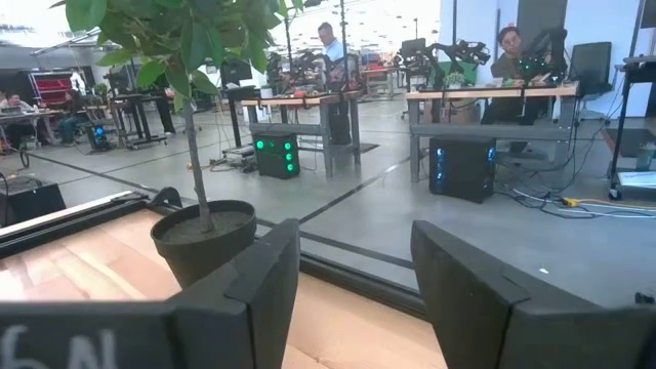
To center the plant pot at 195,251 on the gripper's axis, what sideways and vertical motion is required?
144mm left, then 123mm down
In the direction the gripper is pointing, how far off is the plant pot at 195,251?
192mm
